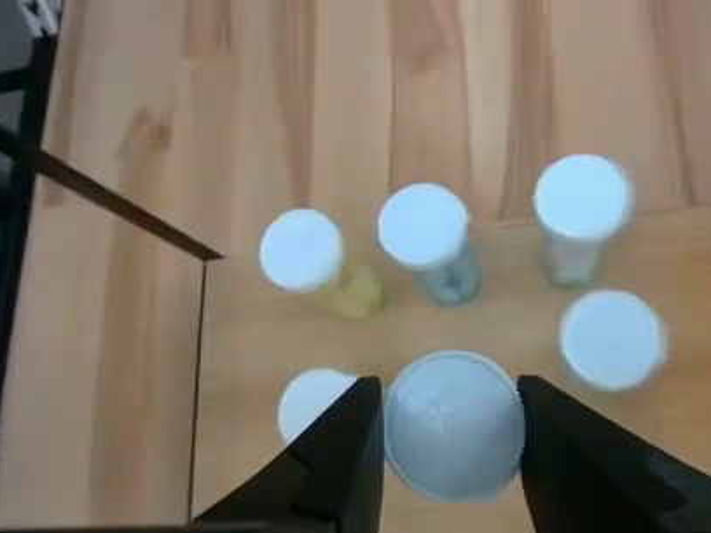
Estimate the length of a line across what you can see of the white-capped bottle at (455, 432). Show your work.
Actual size ≈ 2.7 cm
Opposite edges: (455, 350), (455, 502)
Size in pixels = 502 - 350 = 152 px
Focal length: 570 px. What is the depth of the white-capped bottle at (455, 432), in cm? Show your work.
Depth = focal length * actual size / size in pixels = 570 * 2.7 / 152 = 10.1 cm
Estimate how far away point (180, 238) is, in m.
0.238
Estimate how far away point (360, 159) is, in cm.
30.2
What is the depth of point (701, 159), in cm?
26.0
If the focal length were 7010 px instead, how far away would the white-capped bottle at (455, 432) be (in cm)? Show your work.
Depth = focal length * actual size / size in pixels = 7010 * 2.7 / 152 = 124.5 cm
